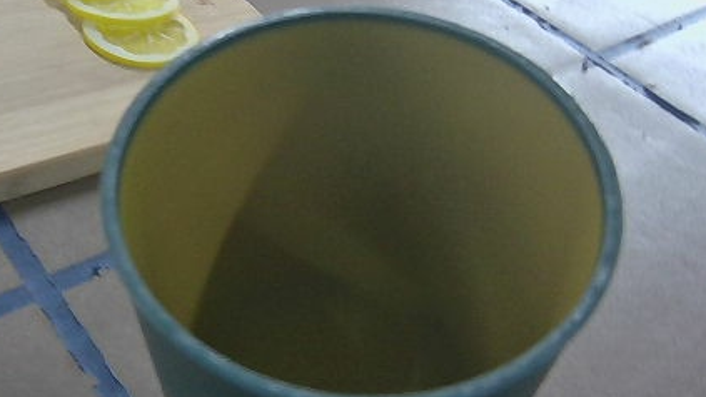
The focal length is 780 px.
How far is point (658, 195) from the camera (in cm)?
41.3
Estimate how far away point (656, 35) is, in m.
0.559
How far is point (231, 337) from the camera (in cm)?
18.0
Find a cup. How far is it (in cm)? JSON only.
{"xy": [364, 214], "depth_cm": 16.6}
